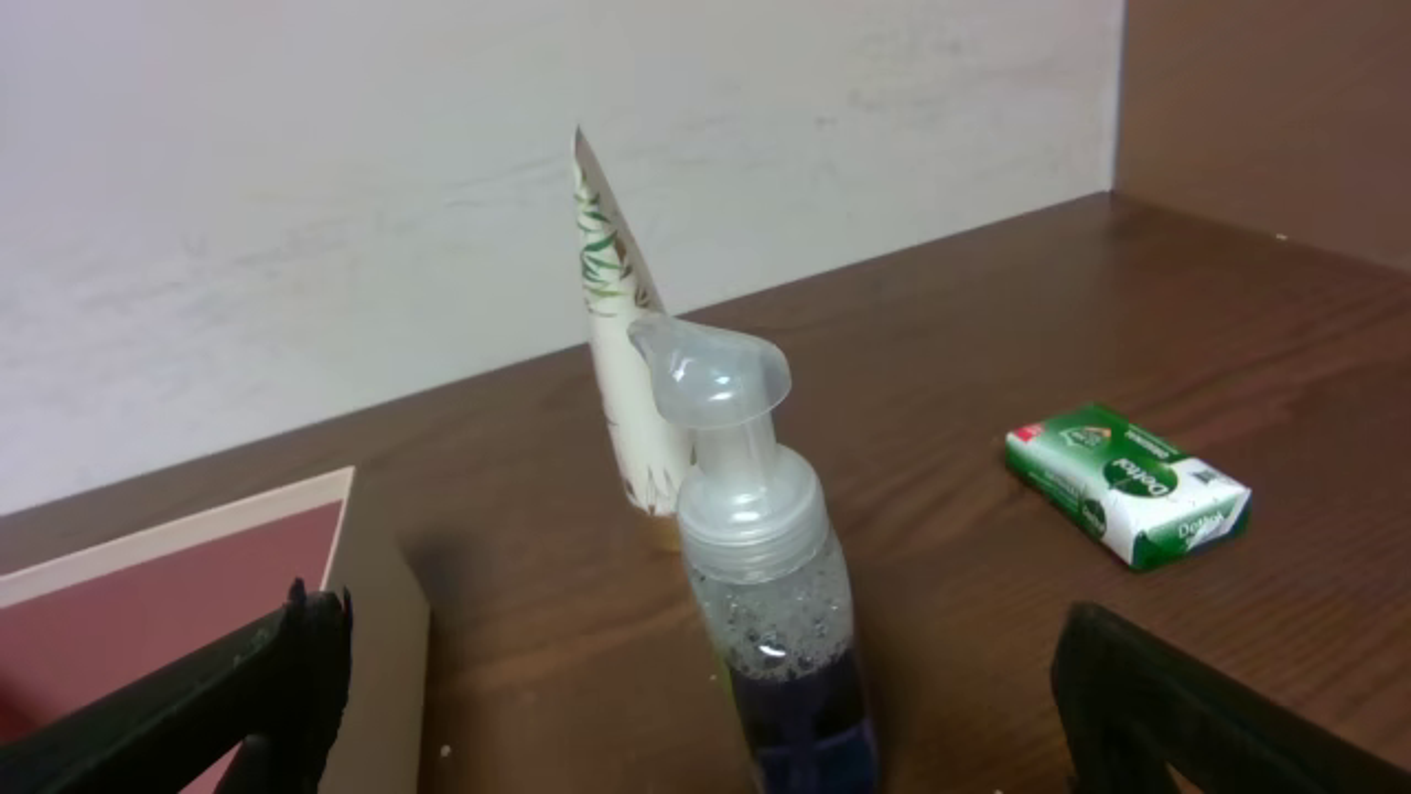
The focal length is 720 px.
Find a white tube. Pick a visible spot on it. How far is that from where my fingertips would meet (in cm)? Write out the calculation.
Where the fingertips would meet: pixel (697, 656), depth ≈ 9.5 cm
White tube: pixel (620, 331), depth ≈ 31.2 cm
Ahead = object depth - fingertip depth = 31.2 - 9.5 = 21.7 cm
Right of the fingertips ≈ -3.4 cm
Down from the fingertips ≈ -6.2 cm
Straight-line distance = √(ahead² + right² + down²) = √(21.7² + (-3.4)² + (-6.2)²) = 22.8 cm
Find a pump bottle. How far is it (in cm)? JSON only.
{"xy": [761, 576], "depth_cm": 18.1}
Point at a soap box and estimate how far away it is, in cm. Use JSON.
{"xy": [1129, 486], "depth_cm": 30.5}
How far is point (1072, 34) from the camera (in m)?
0.620
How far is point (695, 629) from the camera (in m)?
0.322
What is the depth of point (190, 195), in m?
0.506
